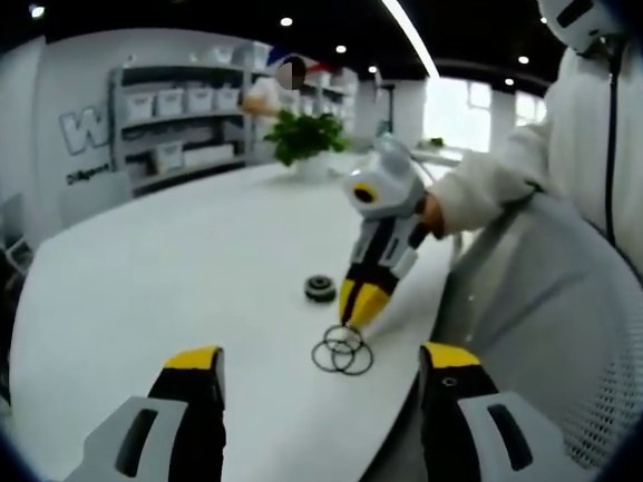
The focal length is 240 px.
(1) Say how far the wheel at column 320, row 286 is from the spot at pixel column 413, row 367. Roughly is fine.
Solution: 16 cm
(2) Say how far the spot at pixel column 294, row 413 is from the spot at pixel column 385, row 100. Roughly is fine.
Solution: 536 cm
(3) Say how far the spot at pixel column 332, row 311 is from the spot at pixel column 262, row 288. Roughly is fine.
Solution: 11 cm
(4) Say how far the spot at pixel column 444, row 145 is from the spot at pixel column 406, row 110. Roughly is fine.
Solution: 136 cm
(5) camera to the wheel at column 320, row 286 distance pls
Roughly is fine.
Solution: 31 cm
(6) From this vantage point, how far off is the spot at pixel column 413, row 367? Roughly is fine.
Solution: 21 cm
(7) In this image, is the spot at pixel column 332, row 311 over 20 cm away from the camera?
Solution: Yes
(8) whats closer to the camera the spot at pixel column 294, row 413 or the spot at pixel column 385, row 100
Solution: The spot at pixel column 294, row 413
